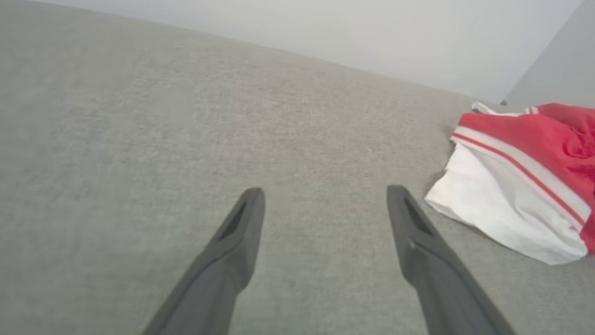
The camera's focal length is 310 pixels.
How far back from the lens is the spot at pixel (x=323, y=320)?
0.169 m.
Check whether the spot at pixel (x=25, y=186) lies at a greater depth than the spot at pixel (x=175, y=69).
Nope.
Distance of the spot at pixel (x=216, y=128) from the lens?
0.244 m.
